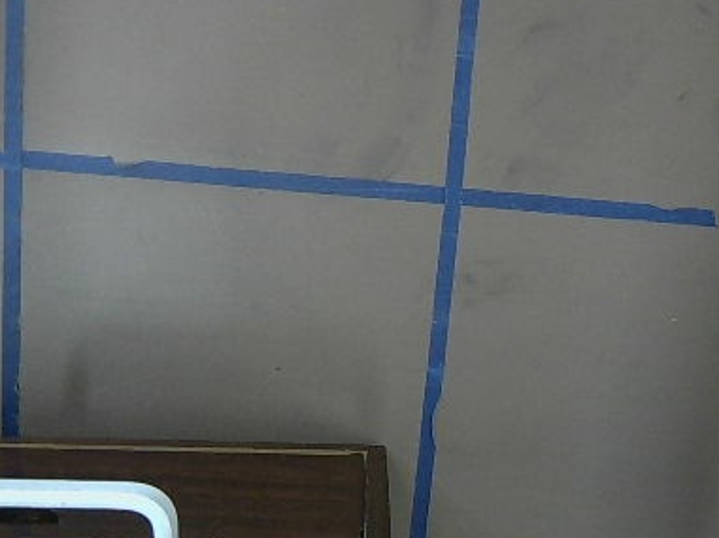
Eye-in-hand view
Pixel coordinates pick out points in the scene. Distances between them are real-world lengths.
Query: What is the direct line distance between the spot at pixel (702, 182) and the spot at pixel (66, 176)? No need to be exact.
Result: distance from the spot at pixel (702, 182) to the spot at pixel (66, 176) is roughly 36 cm
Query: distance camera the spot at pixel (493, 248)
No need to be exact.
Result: Relative to the camera, the spot at pixel (493, 248) sits at a depth of 50 cm.
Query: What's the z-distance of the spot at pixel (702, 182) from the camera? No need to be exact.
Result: The spot at pixel (702, 182) has a depth from the camera of 50 cm.
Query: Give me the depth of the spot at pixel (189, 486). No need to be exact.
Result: Seen from the camera, the spot at pixel (189, 486) lies at a depth of 46 cm.
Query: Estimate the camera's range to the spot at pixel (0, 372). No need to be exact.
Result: In camera coordinates, the spot at pixel (0, 372) has a depth of 52 cm.
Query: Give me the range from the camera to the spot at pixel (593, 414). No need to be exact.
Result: From where the picture was taken, the spot at pixel (593, 414) is about 52 cm away.
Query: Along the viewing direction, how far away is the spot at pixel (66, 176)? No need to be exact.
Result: The z-distance from the camera to the spot at pixel (66, 176) is 50 cm.
